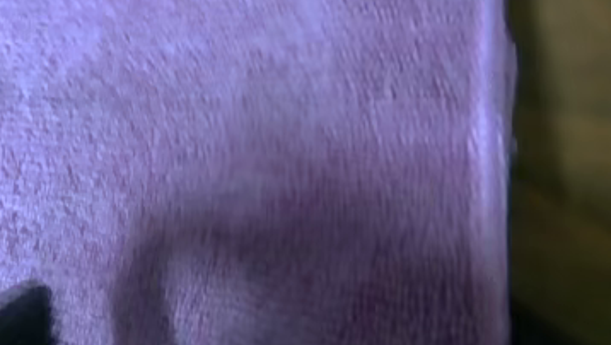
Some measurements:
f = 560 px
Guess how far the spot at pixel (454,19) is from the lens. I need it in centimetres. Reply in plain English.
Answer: Roughly 11 cm.
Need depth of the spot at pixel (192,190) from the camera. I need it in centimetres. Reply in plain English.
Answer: 12 cm or so.
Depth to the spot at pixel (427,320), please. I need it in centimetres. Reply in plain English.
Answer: Looks like 10 cm.
